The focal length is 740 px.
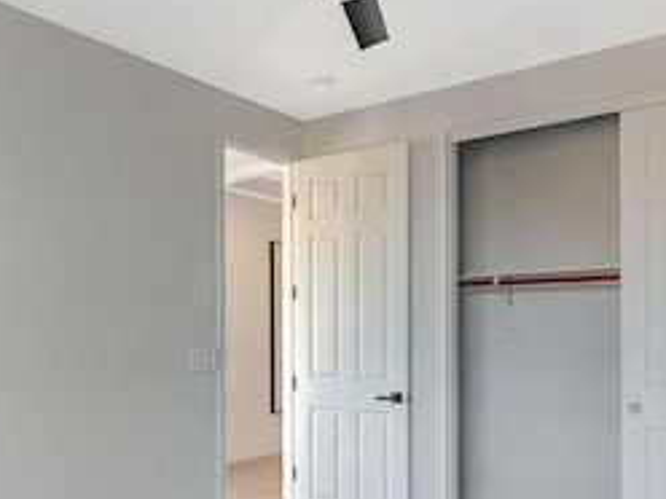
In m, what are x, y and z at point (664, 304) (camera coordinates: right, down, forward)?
(1.51, 0.29, 3.91)

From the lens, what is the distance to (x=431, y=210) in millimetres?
4447

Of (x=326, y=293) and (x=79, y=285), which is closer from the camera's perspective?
(x=79, y=285)

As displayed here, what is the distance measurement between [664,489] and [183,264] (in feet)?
8.45

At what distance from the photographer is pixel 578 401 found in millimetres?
4636

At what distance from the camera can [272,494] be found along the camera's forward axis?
5.55 meters

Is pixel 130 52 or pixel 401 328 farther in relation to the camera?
pixel 401 328

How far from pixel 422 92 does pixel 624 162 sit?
44.4 inches

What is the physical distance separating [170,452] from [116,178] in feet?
4.69

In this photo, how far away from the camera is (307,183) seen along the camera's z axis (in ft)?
15.8

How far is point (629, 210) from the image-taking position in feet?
13.3

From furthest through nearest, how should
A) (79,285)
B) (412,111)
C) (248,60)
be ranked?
(412,111)
(248,60)
(79,285)

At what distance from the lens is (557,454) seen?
15.3ft

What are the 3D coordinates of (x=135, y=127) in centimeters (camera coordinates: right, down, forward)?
(-100, -61, 365)

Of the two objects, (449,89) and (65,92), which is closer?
(65,92)

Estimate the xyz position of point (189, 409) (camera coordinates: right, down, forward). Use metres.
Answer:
(-0.78, 0.86, 3.82)

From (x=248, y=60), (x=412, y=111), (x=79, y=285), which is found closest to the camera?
(x=79, y=285)

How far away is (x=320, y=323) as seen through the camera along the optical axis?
15.3 feet

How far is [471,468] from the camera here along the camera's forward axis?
4.90 m

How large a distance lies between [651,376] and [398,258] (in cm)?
138

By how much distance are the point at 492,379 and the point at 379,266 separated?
3.57 feet

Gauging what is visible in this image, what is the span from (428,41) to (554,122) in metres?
0.91

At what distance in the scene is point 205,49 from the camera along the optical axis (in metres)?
3.68
